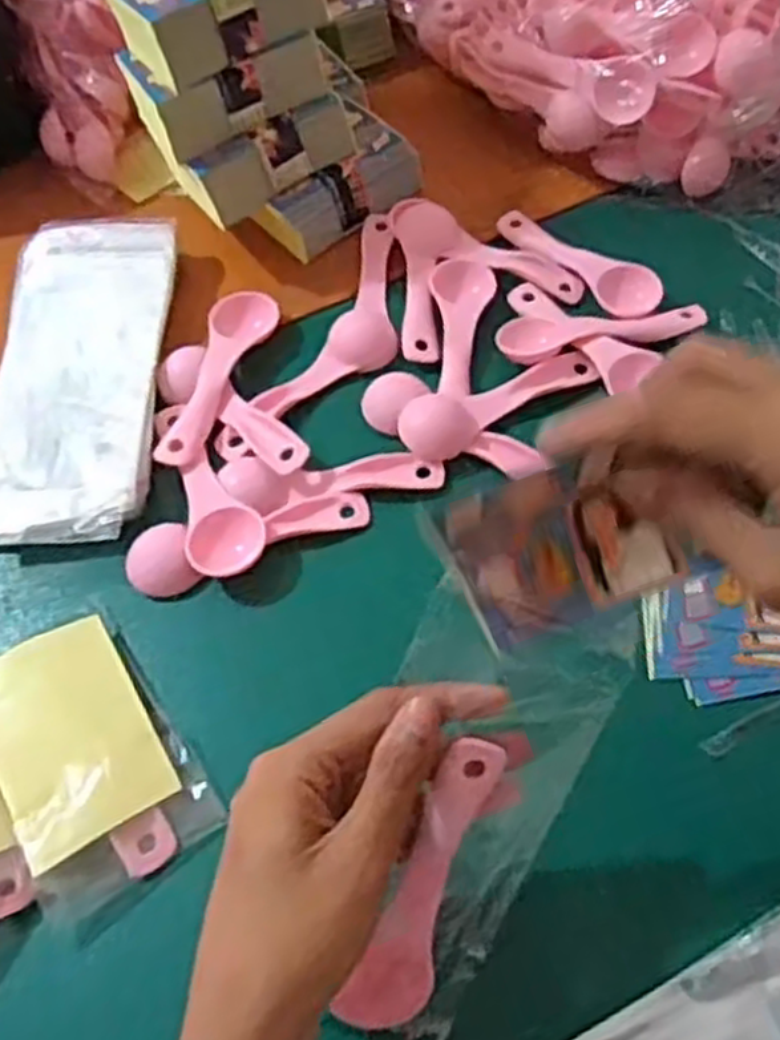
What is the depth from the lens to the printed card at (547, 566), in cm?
29.9
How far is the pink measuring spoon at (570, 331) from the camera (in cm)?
52.8
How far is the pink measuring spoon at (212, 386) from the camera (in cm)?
50.8
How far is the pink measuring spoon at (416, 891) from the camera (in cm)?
32.7
